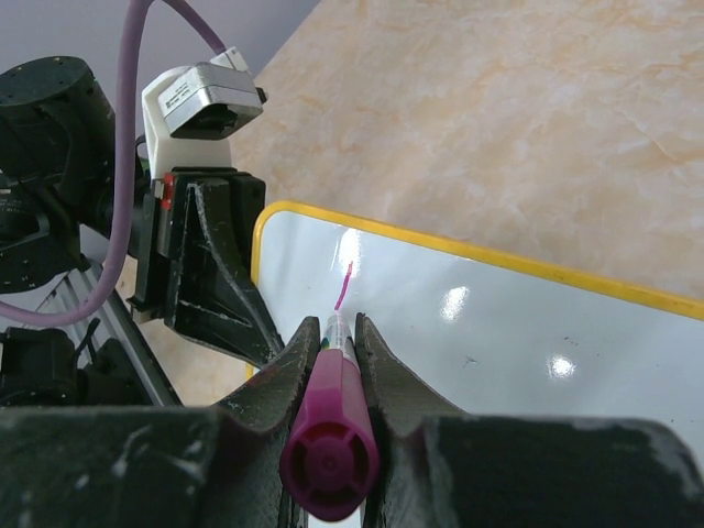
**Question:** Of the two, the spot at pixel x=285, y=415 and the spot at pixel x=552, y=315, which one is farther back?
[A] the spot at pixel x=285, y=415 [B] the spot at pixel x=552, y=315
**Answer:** B

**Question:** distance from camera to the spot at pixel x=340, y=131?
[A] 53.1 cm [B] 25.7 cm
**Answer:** A

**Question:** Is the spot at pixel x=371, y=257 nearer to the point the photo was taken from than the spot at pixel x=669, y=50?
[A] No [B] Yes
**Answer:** B

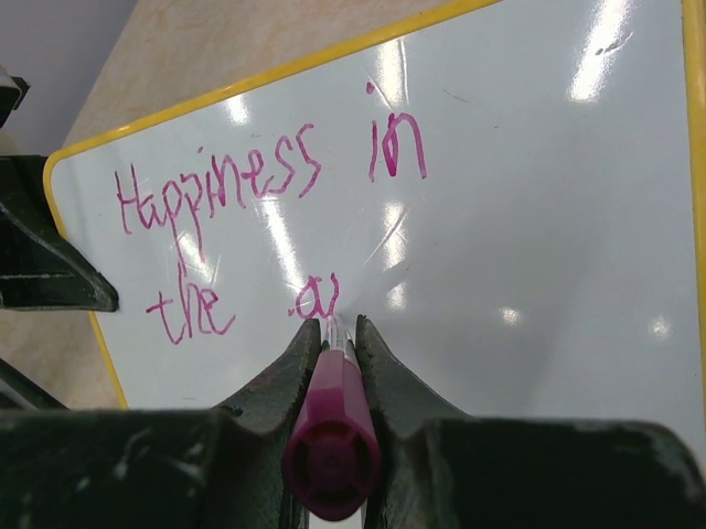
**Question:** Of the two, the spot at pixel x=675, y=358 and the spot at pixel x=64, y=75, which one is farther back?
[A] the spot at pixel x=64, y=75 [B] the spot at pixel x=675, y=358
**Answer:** A

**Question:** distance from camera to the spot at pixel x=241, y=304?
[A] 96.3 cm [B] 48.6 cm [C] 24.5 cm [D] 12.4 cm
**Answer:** C

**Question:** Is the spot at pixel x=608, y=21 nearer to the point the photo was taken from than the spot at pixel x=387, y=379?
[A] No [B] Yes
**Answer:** A

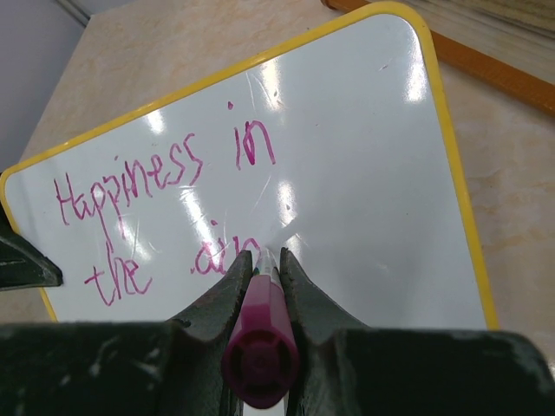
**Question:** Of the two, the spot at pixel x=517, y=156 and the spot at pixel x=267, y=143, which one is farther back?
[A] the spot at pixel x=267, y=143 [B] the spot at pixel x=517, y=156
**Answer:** B

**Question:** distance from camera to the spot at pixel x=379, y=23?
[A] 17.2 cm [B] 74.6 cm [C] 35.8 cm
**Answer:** A

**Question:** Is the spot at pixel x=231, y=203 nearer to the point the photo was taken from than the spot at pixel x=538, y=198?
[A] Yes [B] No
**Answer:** A

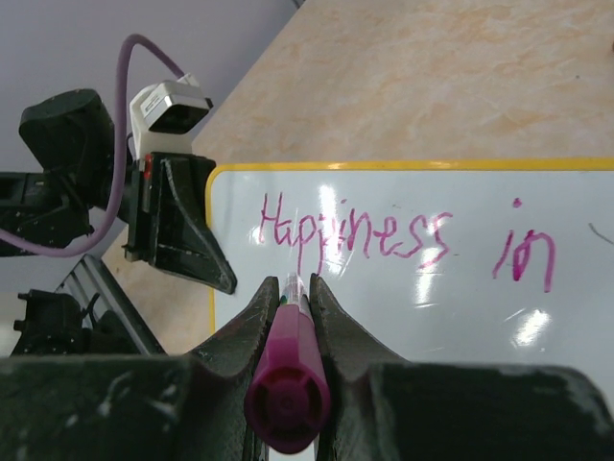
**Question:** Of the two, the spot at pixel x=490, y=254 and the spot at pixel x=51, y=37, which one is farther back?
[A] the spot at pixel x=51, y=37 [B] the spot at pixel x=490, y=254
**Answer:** A

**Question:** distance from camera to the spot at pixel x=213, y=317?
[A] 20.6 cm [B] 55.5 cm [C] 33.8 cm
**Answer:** C

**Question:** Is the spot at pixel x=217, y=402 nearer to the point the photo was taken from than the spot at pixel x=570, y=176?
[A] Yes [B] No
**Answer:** A

